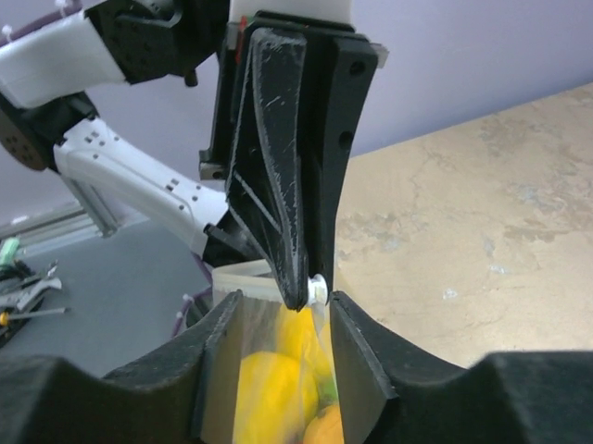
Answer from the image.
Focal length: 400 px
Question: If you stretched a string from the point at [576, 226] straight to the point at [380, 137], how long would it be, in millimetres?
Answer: Straight line: 358 millimetres.

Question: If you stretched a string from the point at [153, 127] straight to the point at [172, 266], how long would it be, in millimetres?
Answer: Straight line: 238 millimetres.

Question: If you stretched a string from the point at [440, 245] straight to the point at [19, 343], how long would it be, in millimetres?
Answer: Straight line: 623 millimetres.

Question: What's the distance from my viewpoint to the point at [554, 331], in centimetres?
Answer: It's 42.2 centimetres away.

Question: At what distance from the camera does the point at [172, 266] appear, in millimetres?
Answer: Maybe 624 millimetres.

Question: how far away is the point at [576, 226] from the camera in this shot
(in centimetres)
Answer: 51.4 centimetres or so.

